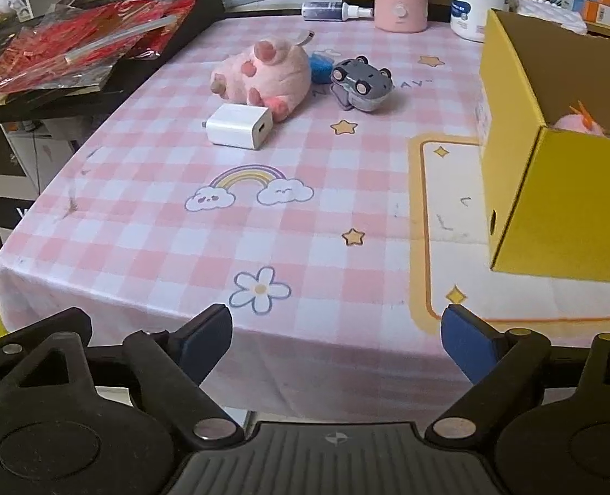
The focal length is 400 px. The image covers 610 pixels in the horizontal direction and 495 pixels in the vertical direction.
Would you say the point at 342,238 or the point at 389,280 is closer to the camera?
the point at 389,280

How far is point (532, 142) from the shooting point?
18.6 centimetres

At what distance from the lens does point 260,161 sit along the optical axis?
1.201ft

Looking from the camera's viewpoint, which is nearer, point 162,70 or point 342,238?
point 342,238

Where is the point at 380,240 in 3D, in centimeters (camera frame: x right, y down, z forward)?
(5.4, -0.5, 29.3)

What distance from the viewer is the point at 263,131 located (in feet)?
1.259

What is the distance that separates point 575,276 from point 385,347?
14.9 centimetres

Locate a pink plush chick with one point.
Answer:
[575, 124]

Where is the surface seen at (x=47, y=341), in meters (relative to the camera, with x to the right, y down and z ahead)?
(-0.060, 0.023, 0.081)

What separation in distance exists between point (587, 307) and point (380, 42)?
1.541ft

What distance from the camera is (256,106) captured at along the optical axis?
381mm

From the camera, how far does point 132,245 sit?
0.311 m

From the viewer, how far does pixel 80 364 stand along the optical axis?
73mm

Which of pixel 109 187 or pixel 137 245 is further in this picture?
pixel 109 187

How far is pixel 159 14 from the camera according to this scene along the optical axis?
544 mm

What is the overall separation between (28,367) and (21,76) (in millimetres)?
627

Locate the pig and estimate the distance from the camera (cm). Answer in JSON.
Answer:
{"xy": [263, 72], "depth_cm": 37.7}

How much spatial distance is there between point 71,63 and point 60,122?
27.35 inches

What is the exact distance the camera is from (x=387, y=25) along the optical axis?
0.562 m
